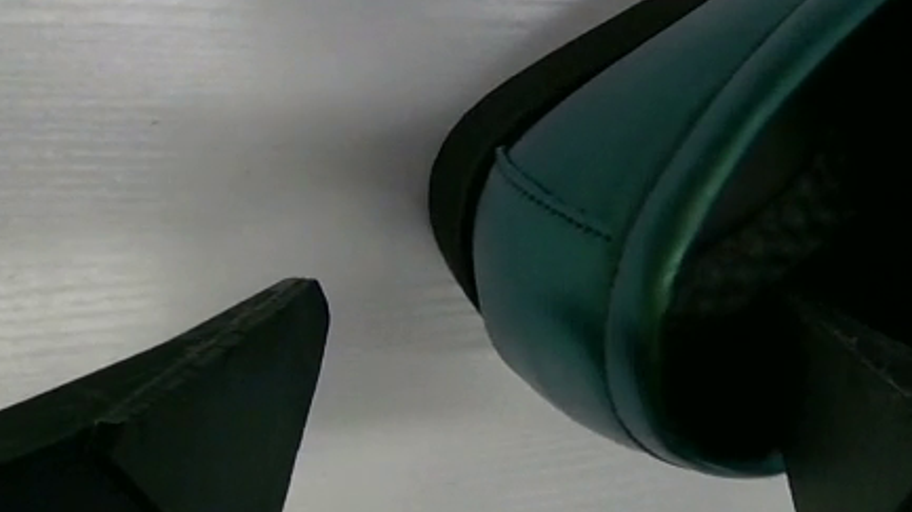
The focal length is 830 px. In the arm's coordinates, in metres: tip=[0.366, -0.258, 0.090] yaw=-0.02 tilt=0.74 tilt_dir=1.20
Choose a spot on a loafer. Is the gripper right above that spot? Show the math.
Loafer: at (870, 148)
Going straight down, the gripper lands at: (538, 293)
Error right in the image ≈ 0.097 m
Error up in the image ≈ 0.018 m
Image right, in the arm's axes = (cos(yaw), sin(yaw)) = (cos(-0.02), sin(-0.02)) = (1.000, -0.020)
Image up, in the arm's axes = (-sin(yaw), cos(yaw)) = (0.020, 1.000)
Move = error right × image right + error up × image up = 0.097 × (1.000, -0.020) + 0.018 × (0.020, 1.000) = (0.097, 0.016) m
Goal = tip + move = (0.366, -0.258) + (0.097, 0.016) = (0.463, -0.242) m
Length of the move = √(0.097² + 0.016²) = 0.098 m
Lined up (within 0.02 m)? 0.098 ≥ 0.02, so no
